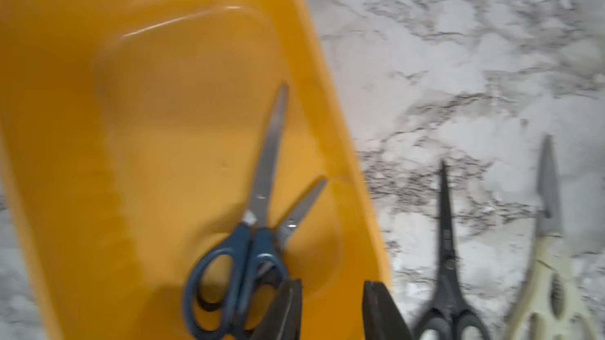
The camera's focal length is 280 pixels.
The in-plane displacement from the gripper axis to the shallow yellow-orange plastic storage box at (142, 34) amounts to 13.9 cm left and 6.1 cm up.
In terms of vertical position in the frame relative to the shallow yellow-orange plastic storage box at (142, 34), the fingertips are further down.
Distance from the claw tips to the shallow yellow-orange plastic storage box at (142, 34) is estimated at 21.4 cm.
